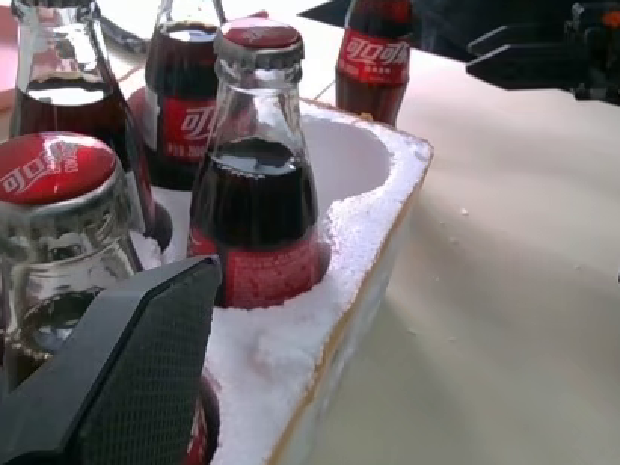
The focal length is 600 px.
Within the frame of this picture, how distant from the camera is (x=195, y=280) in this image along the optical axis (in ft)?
0.315

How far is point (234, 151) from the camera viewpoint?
0.203 m

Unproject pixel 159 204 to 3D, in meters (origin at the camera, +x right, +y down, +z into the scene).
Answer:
(-0.071, -0.013, 0.291)

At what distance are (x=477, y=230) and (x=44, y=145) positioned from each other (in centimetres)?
33.2

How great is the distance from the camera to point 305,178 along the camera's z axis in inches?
8.41

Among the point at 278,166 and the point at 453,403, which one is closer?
the point at 278,166

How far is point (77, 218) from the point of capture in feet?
0.394

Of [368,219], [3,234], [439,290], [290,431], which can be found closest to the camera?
[3,234]

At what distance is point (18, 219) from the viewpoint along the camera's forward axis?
115mm

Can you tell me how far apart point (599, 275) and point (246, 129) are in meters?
0.296

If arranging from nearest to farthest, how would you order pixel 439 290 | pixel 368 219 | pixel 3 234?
pixel 3 234, pixel 368 219, pixel 439 290

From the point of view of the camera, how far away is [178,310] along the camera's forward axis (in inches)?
3.41

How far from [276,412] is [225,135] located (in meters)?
0.092

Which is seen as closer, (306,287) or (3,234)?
(3,234)

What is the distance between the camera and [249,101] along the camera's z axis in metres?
0.194

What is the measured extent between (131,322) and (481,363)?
0.913 ft

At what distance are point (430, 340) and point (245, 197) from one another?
0.551 feet

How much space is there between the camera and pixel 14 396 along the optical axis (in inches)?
2.54

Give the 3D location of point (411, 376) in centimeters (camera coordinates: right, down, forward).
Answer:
(5.3, 7.6, 30.7)

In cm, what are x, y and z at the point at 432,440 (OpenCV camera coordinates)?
(5.8, 9.9, 27.9)

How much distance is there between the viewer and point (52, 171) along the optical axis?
4.93 inches

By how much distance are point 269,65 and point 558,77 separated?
0.251 meters

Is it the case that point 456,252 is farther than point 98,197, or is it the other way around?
point 456,252
